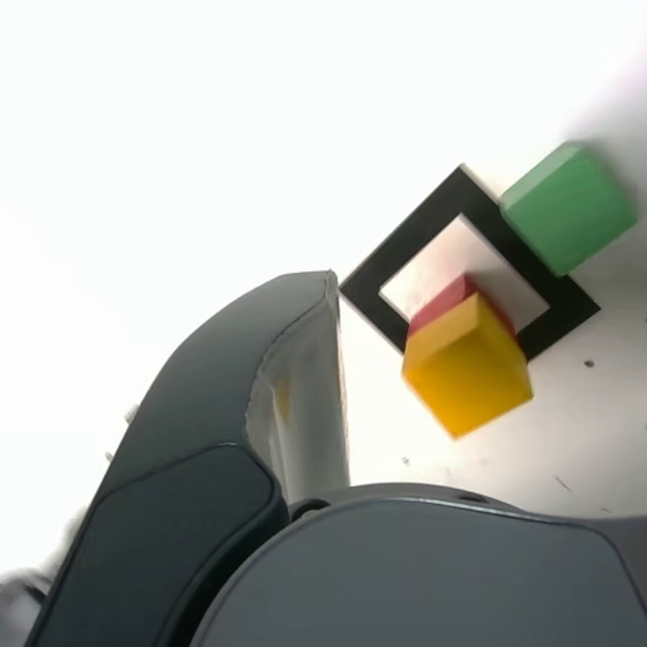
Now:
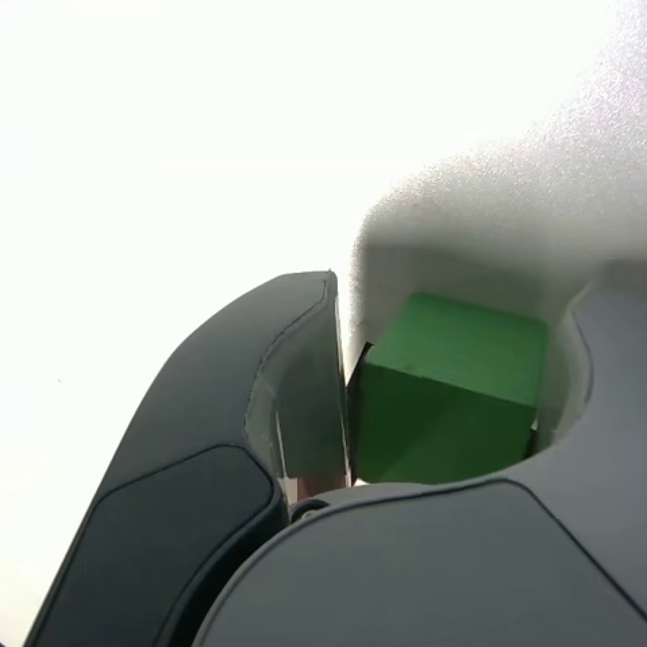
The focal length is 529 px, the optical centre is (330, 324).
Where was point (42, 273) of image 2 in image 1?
[201, 44]
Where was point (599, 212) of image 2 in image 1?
[629, 114]
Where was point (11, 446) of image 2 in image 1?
[41, 204]
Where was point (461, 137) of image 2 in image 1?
[579, 47]
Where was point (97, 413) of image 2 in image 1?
[180, 183]
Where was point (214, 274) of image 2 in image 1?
[369, 87]
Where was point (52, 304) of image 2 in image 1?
[194, 73]
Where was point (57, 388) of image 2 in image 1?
[146, 152]
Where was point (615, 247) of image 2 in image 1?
[629, 136]
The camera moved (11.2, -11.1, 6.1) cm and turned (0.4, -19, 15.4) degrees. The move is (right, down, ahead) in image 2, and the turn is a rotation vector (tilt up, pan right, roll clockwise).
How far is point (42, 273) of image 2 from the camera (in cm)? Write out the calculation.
In image 1: (201, 44)
Lens distortion: small
With the camera's turn undone = (201, 44) rotated by (-0.4, 19, -15.4) degrees = (311, 80)
Shift in x = 311 − 42 = 269 px
Pixels from centre = 311 − 330 = -19 px
Depth = (focal length × move right − pixels from centre × move ahead) ÷ shift = (529 × 11.2 − (-19) × 6.1) ÷ 269 = (5924.8 − (-115.9)) ÷ 269 = 6040.7 ÷ 269 = 22.5 cm
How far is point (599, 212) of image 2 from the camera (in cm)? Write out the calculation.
In image 1: (629, 114)
Lens distortion: small
With the camera's turn undone = (629, 114) rotated by (-0.4, 19, -15.4) degrees = (825, -59)
Shift in y = -59 − 212 = -271 px
Pixels from centre = -59 − 324 = -383 px
Depth = (focal length × move down − pixels from centre × move ahead) ÷ shift = (529 × (-11.1) − (-383) × 6.1) ÷ (-271) = (-5871.9 − (-2336.3)) ÷ (-271) = -3535.6 ÷ (-271) = 13.0 cm
